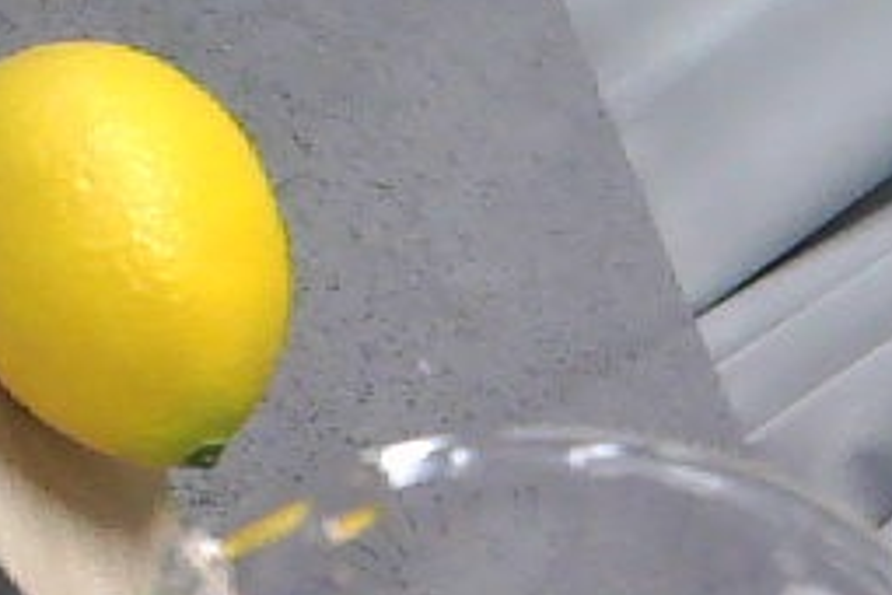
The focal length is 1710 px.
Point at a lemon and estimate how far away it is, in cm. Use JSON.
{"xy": [103, 194], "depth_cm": 30.6}
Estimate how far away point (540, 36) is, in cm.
69.6
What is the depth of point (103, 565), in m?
0.341
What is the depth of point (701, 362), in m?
0.664
